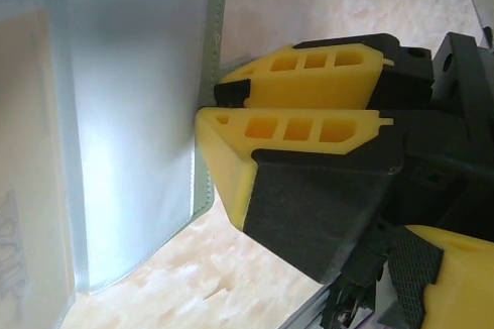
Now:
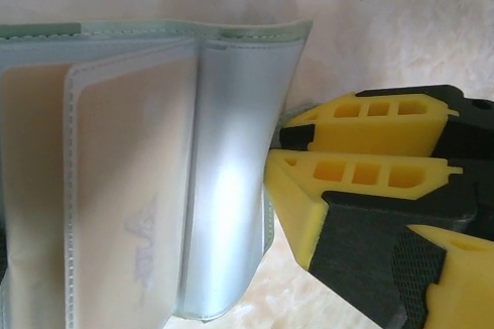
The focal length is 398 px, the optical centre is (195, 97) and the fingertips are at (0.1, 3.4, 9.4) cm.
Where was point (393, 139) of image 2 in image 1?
[329, 92]
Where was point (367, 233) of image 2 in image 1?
[297, 189]
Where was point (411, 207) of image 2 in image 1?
[341, 162]
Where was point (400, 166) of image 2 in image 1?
[332, 119]
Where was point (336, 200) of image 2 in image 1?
[265, 158]
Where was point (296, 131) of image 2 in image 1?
[231, 87]
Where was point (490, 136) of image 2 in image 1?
[423, 85]
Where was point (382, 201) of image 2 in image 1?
[312, 157]
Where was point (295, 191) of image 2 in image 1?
[226, 150]
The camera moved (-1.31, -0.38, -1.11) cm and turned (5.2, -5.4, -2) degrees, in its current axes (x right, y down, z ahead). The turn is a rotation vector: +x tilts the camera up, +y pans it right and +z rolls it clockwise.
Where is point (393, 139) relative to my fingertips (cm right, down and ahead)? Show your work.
In image 1: (329, 92)
Lens distortion: small
Without the rotation = (329, 92) rotated by (-5.2, 5.4, 2) degrees = (372, 134)
Shift in x = 372 − 393 = -21 px
Pixels from centre = 372 − 195 = 177 px
Depth = (focal length × move right − pixels from centre × move ahead) ÷ shift = (398 × (-1.31) − 177 × (-1.11)) ÷ (-21) = (-521.38 − (-196.47)) ÷ (-21) = -324.91 ÷ (-21) = 15.5 cm
Right of the camera = (x − centre x) × depth ÷ focal length = (393 − 195) × 15.5 ÷ 398 = 7.7 cm
Down from the camera = (y − centre y) × depth ÷ focal length = (139 − 97) × 15.5 ÷ 398 = 1.6 cm
Offset = (right, down, depth) − fingertips = (7.7, 1.6, 15.5) − (0.1, 3.4, 9.4) = (7.6, -1.8, 6.1) cm
If I closed now, would that point be between the fingertips? no
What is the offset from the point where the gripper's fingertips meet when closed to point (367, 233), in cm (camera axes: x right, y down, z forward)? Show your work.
In image 1: (297, 189)
Lens distortion: small
Without the rotation = (297, 189) rotated by (-5.2, 5.4, 2) degrees = (337, 236)
Shift in x = 337 − 367 = -30 px
Pixels from centre = 337 − 195 = 142 px
Depth = (focal length × move right − pixels from centre × move ahead) ÷ shift = (398 × (-1.31) − 142 × (-1.11)) ÷ (-30) = (-521.38 − (-157.62)) ÷ (-30) = -363.76 ÷ (-30) = 12.1 cm
Right of the camera = (x − centre x) × depth ÷ focal length = (367 − 195) × 12.1 ÷ 398 = 5.2 cm
Down from the camera = (y − centre y) × depth ÷ focal length = (233 − 97) × 12.1 ÷ 398 = 4.1 cm
Offset = (right, down, depth) − fingertips = (5.2, 4.1, 12.1) − (0.1, 3.4, 9.4) = (5.1, 0.7, 2.7) cm
If I closed now, would that point be between the fingertips? no
